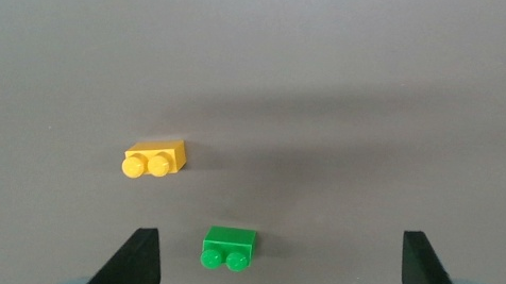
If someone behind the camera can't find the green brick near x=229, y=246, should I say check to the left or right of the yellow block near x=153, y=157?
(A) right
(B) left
(A)

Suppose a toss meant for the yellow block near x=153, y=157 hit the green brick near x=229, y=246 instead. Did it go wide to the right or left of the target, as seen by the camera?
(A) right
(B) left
(A)

